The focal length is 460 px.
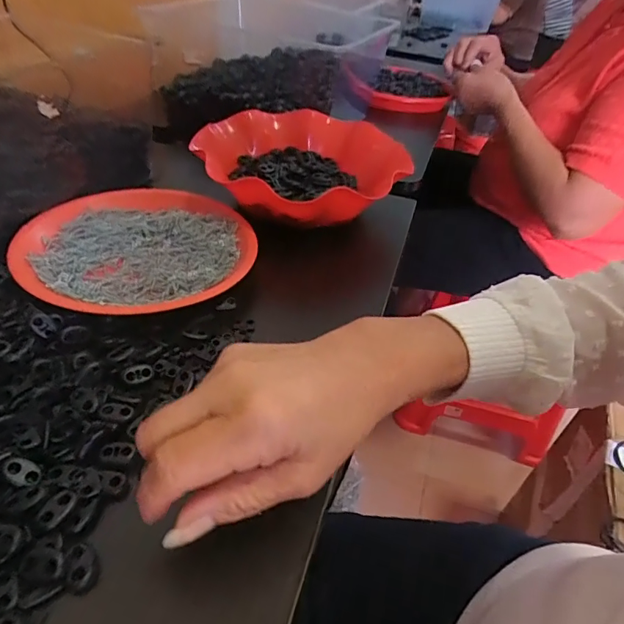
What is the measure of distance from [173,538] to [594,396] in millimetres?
273

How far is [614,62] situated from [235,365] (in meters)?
0.813

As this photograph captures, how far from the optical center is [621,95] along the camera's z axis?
671 mm

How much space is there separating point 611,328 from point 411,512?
955 millimetres

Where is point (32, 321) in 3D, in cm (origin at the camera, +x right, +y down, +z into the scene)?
(-19.2, 0.7, 31.5)

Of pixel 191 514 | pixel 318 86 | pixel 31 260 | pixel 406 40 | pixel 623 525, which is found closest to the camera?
pixel 191 514

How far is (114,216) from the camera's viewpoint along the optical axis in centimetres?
44.6

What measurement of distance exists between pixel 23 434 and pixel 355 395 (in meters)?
0.189

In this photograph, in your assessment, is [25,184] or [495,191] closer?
[25,184]

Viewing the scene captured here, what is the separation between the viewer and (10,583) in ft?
0.692

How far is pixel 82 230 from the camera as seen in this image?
426mm

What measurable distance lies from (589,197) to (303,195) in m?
0.479

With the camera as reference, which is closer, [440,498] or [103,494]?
[103,494]

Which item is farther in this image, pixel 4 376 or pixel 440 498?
pixel 440 498

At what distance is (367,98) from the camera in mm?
861

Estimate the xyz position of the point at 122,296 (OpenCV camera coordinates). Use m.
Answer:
(-0.153, -0.013, 0.369)

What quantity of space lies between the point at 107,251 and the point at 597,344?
0.392 m

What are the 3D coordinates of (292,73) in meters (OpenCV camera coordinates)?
(-0.030, -0.365, 0.701)

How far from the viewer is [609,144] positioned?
26.08 inches

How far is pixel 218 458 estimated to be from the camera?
0.186 meters

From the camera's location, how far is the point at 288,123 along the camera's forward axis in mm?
595

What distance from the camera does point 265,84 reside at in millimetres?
677

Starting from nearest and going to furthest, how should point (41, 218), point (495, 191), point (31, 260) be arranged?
point (31, 260) < point (41, 218) < point (495, 191)
